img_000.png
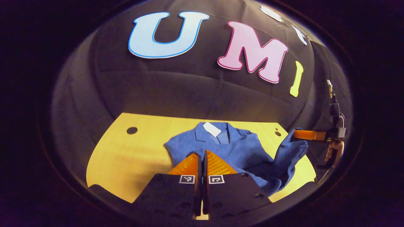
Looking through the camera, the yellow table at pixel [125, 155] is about 28.7 cm away.
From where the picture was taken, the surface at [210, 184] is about 6.2 cm away.
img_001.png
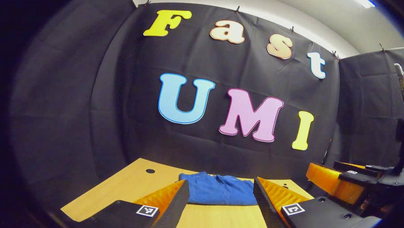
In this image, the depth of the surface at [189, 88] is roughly 80.9 cm.
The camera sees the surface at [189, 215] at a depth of 37.1 cm.
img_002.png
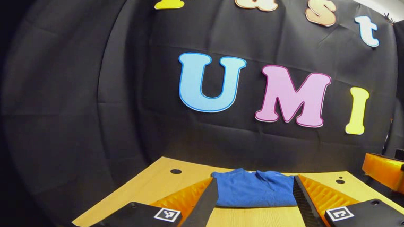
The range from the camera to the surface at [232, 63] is 75.7 cm.
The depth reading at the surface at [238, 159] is 83.7 cm.
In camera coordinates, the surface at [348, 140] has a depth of 62.4 cm.
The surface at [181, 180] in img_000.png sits 6.7 cm from the camera.
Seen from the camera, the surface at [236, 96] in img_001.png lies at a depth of 79.6 cm.
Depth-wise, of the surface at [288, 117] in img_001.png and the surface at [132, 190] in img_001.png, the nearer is the surface at [132, 190] in img_001.png.
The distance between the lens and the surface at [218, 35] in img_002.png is 74.7 cm.
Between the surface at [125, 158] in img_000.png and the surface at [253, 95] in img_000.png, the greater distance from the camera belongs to the surface at [253, 95] in img_000.png.
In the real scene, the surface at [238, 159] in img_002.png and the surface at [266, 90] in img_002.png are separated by 42.2 cm, point to point.
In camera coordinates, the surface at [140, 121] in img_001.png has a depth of 82.8 cm.
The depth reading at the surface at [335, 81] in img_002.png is 63.8 cm.
